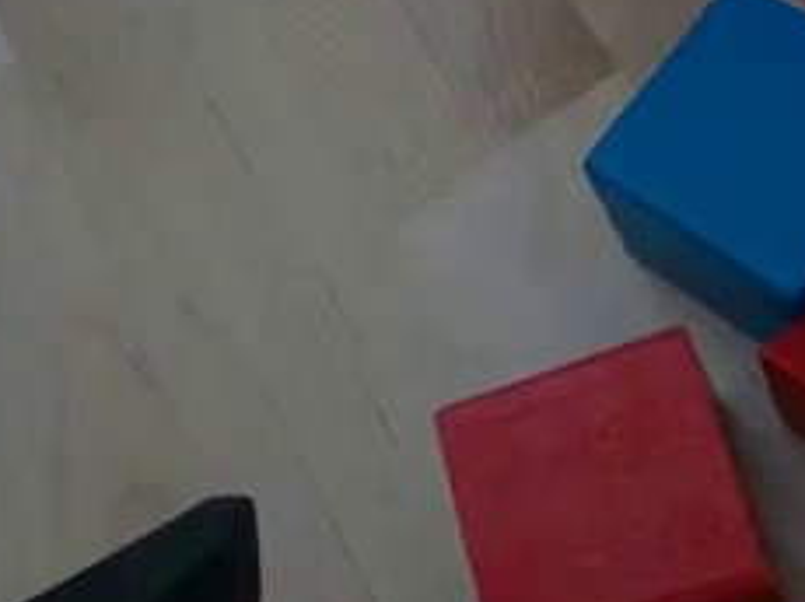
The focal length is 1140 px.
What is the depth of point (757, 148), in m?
0.127
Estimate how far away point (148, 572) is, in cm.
8.8
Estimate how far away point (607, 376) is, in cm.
12.4
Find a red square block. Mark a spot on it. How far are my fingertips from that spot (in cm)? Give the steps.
Where the fingertips would meet: pixel (574, 555), depth ≈ 10.9 cm
Red square block: pixel (603, 488), depth ≈ 12.0 cm
Ahead = object depth − fingertip depth = 12.0 − 10.9 = 1.1 cm
Right of the fingertips ≈ 0.4 cm
Down from the fingertips ≈ -0.5 cm
Total distance = √(ahead² + right² + down²) = √(1.1² + 0.4² + (-0.5)²) = 1.3 cm
